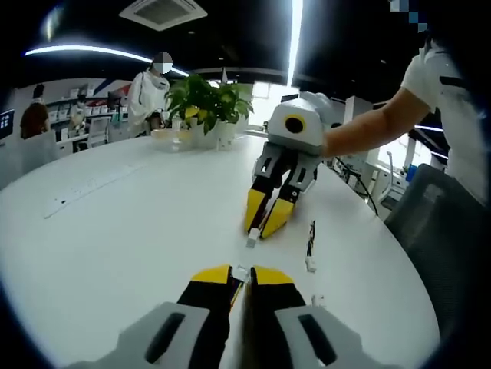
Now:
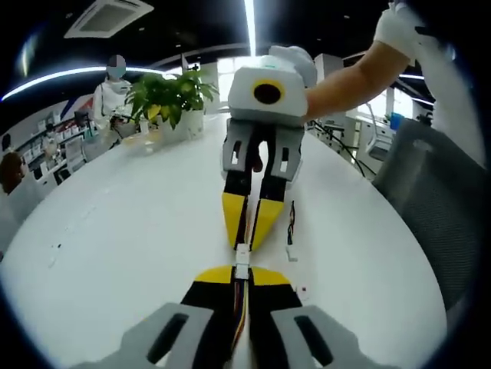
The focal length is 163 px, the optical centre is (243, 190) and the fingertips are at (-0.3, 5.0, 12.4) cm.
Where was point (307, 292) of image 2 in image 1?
[324, 300]
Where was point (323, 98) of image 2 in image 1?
[345, 138]
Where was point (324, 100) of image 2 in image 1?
[345, 139]
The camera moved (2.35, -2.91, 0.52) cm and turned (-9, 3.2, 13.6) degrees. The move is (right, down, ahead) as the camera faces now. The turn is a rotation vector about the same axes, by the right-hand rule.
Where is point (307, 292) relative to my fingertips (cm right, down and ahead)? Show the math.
Match in image 1: (324, 300)
Lens distortion: significant, but it mostly cancels in the depth
Without the rotation = (324, 300) rotated by (9, -3.2, -13.6) degrees = (326, 246)
Disparity in y = 246 - 292 = -46 px
Pixels from centre = 246 - 190 = 56 px
Depth = (focal length * move down - pixels from centre * move ahead) / disparity = (163 * (-2.91) - 56 * 0.52) / (-46) = (-474.33 - 29.12) / (-46) = -503.45 / (-46) = 10.9 cm
Right of the camera ≈ 5.4 cm
Down from the camera ≈ 8.5 cm
Offset = (right, down, depth) - fingertips = (5.4, 8.5, 10.9) - (-0.3, 5.0, 12.4) = (5.7, 3.5, -1.5) cm
If I closed now, would that point be between the fingertips? no
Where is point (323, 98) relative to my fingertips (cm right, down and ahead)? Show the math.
Match in image 1: (345, 138)
Lens distortion: too large to triangulate
Estimated depth ≈ 21.5 cm
Right of the camera ≈ 13.4 cm
Down from the camera ≈ -15.4 cm
Offset = (right, down, depth) - fingertips = (13.4, -15.4, 21.5) - (-0.3, 5.0, 12.4) = (13.7, -20.4, 9.1) cm
If I closed now, would that point be between the fingertips? no
